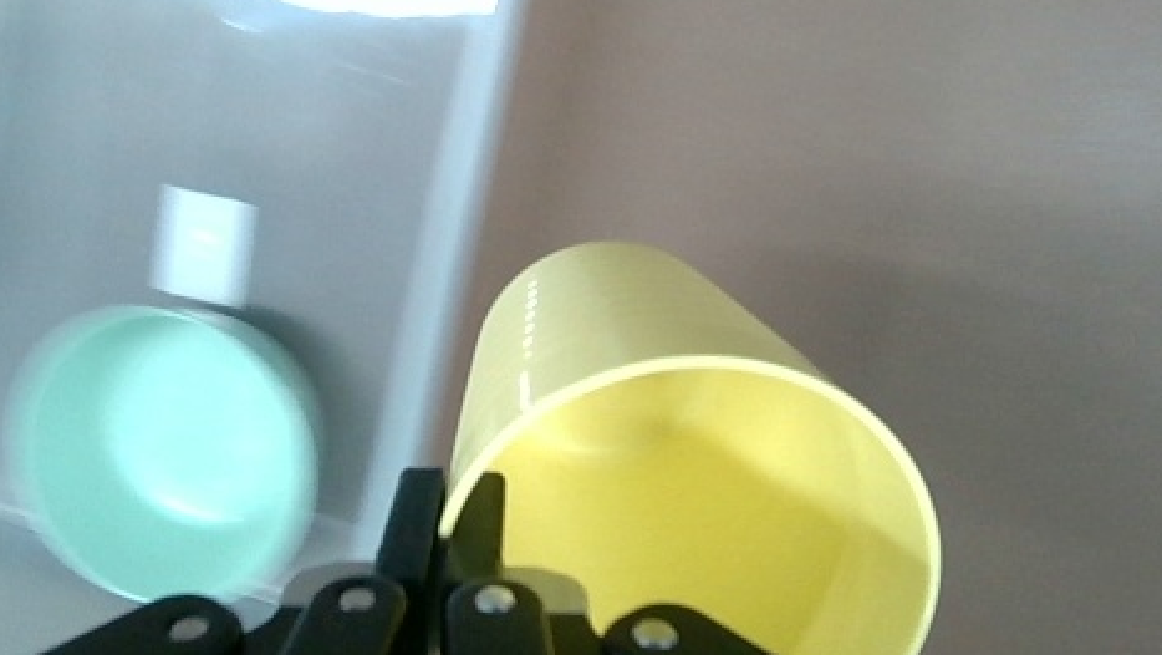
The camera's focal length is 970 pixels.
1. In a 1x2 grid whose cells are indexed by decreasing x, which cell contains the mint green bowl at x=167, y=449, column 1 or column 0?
column 1
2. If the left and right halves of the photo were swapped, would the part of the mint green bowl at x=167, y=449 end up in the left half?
no
